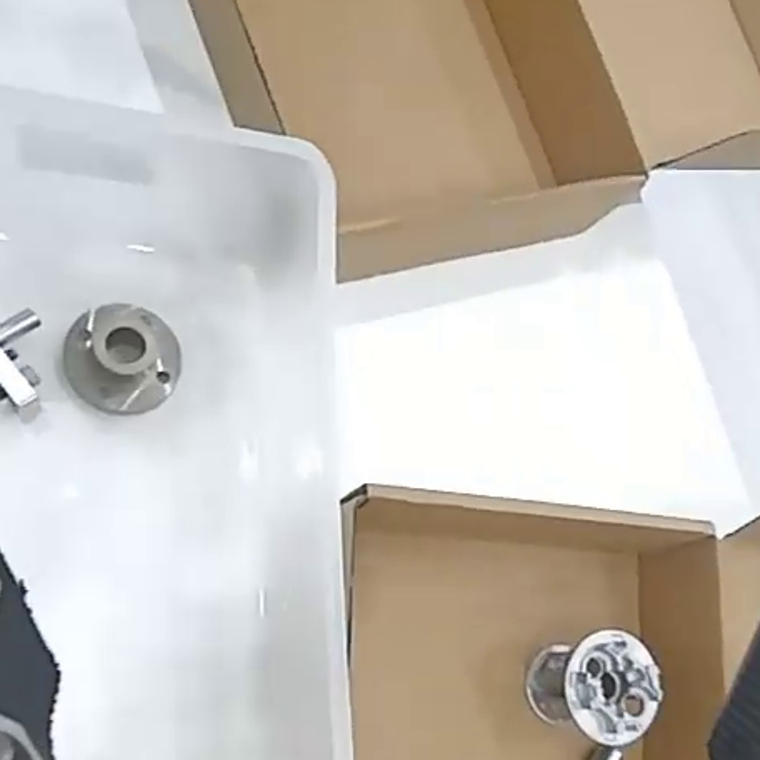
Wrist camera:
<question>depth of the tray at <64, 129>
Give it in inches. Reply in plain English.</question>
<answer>Roughly 13.3 in.</answer>
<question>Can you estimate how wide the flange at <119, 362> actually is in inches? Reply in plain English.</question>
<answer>2.2 in, roughly.</answer>
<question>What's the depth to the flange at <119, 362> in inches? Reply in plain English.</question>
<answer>It's about 15.4 in away.</answer>
